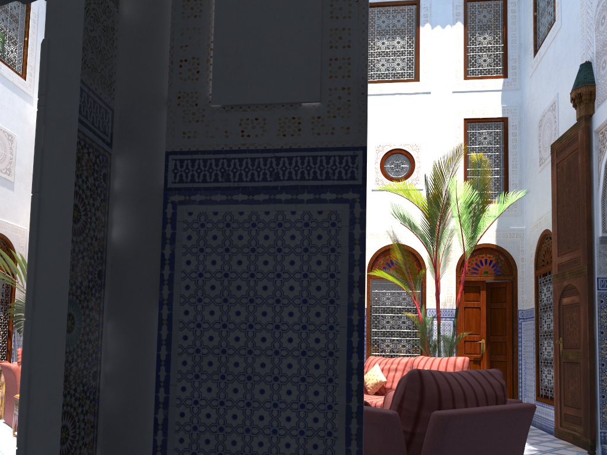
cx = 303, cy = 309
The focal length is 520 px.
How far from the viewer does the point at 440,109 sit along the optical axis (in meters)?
5.82

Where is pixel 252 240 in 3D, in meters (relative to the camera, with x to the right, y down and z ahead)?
(-0.12, -0.16, 1.18)

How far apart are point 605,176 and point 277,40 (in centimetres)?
342

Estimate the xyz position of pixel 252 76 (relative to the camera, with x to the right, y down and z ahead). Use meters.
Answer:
(-0.12, -0.54, 1.21)

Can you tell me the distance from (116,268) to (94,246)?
8 centimetres

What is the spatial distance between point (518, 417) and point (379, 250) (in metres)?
4.01

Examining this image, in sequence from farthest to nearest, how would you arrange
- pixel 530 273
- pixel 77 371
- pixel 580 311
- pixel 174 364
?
pixel 530 273
pixel 580 311
pixel 174 364
pixel 77 371

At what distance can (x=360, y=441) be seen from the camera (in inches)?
44.1

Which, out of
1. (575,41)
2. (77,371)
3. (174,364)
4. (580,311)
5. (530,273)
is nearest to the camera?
(77,371)

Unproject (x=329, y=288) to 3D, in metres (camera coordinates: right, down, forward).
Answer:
(0.06, -0.05, 1.15)

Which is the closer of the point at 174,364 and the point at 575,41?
the point at 174,364

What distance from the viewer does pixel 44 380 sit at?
92 centimetres

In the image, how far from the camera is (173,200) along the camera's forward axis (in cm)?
121

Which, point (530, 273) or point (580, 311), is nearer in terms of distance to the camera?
point (580, 311)

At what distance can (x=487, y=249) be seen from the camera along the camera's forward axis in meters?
5.65

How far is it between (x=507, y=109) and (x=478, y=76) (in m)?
0.50

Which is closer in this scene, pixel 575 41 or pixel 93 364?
pixel 93 364

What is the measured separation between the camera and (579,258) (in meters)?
3.94

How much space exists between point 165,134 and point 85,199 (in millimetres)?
258

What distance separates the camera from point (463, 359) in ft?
13.7

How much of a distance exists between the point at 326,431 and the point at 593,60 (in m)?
4.12

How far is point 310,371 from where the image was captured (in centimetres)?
114

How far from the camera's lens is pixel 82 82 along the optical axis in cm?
111
